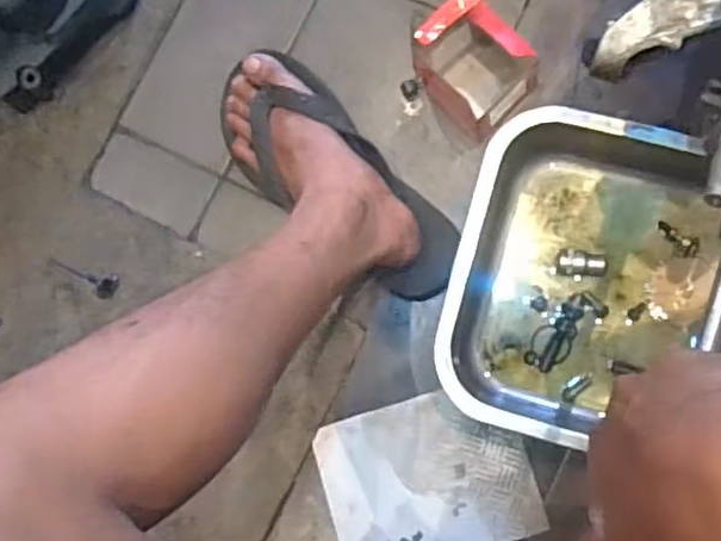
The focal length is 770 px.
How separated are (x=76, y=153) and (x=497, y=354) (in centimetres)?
43.4

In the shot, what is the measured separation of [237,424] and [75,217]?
37.6 cm

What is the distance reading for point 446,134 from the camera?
0.702 meters

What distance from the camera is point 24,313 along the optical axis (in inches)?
29.01

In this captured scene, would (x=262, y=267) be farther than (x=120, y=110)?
No

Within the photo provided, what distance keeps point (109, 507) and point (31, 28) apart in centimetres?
52.4

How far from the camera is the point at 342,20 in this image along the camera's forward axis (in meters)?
0.742

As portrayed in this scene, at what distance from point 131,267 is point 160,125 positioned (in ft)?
0.460

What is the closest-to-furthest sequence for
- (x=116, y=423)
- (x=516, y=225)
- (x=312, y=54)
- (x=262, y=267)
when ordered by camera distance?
(x=116, y=423)
(x=262, y=267)
(x=516, y=225)
(x=312, y=54)

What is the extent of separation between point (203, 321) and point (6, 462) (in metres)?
0.133

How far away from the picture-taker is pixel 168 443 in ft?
1.286

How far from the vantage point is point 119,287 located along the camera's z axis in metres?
0.725

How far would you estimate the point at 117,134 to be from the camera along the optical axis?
751 millimetres

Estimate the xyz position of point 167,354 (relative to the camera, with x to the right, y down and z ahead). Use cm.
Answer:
(-9.8, 4.3, 40.9)

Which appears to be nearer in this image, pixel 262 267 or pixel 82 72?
pixel 262 267

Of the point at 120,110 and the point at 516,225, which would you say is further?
the point at 120,110

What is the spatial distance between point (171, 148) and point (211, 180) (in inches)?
1.97

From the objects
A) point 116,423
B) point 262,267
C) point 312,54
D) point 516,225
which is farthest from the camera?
point 312,54

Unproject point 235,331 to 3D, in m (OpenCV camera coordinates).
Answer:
(-0.069, 0.034, 0.447)

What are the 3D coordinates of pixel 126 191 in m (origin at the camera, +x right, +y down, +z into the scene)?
(-0.217, -0.076, 0.746)

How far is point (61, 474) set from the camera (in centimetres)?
34.2

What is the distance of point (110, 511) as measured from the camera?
35.4 cm

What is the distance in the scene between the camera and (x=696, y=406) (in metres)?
0.216
